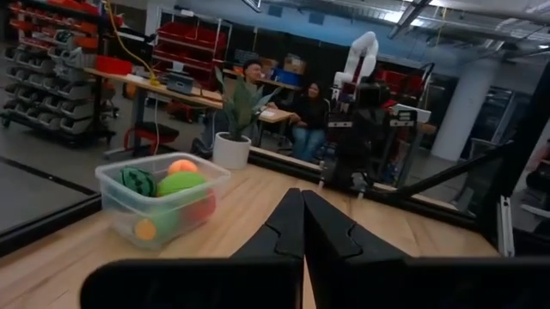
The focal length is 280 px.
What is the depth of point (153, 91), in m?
2.393
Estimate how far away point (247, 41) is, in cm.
490.0
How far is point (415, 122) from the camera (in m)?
0.559
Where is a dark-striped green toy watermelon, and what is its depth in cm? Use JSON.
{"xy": [136, 179], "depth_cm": 36.6}
